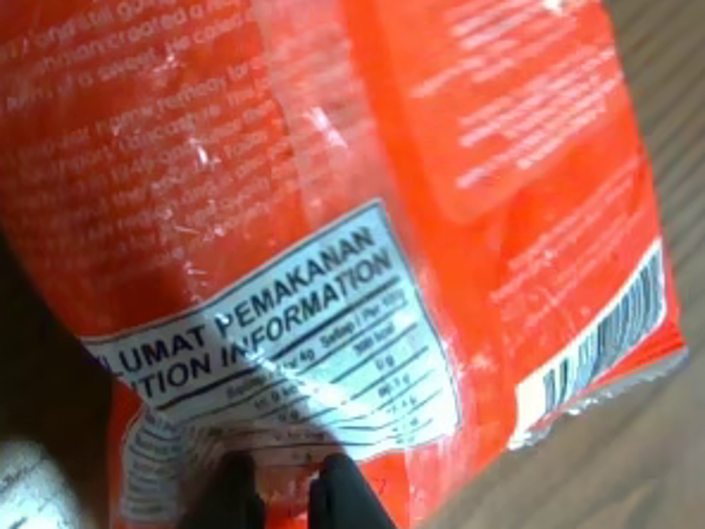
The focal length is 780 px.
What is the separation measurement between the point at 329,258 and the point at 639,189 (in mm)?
56

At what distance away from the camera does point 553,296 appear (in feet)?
0.343

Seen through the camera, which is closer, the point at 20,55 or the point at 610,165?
the point at 20,55

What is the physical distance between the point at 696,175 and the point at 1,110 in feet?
0.493

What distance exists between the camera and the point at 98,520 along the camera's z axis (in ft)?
0.358

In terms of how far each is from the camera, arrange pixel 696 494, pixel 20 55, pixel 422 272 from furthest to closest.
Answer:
1. pixel 696 494
2. pixel 422 272
3. pixel 20 55

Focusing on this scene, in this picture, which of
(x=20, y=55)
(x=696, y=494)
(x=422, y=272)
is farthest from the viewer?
(x=696, y=494)

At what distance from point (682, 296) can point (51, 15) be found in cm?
15.2

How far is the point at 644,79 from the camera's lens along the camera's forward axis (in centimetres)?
16.0

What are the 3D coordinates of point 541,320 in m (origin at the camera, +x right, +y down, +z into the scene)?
(0.024, 0.007, 0.103)

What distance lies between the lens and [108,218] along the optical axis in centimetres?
7.2

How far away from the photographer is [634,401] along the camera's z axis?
0.569 feet

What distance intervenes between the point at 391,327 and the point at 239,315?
0.019 metres

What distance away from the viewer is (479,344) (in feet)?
0.318

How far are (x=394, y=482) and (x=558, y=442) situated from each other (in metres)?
0.077

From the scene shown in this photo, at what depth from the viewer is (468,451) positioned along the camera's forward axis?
3.99 inches

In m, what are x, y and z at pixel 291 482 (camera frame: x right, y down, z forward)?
(-0.007, 0.024, 0.088)

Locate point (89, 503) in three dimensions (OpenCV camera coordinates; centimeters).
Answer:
(-3.7, 3.4, 10.8)

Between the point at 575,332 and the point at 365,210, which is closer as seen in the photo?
the point at 365,210

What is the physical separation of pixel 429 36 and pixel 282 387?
0.043 metres

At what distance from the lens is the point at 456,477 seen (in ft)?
0.338

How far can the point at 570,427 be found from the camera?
0.536 feet

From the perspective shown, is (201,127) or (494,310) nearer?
(201,127)
